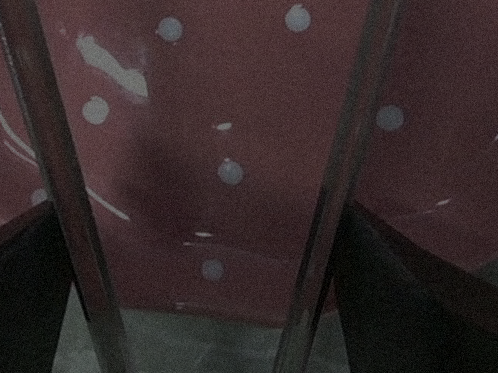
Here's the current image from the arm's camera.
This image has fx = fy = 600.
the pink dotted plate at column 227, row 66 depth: 155 millimetres
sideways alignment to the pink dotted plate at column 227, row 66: 6 millimetres to the right
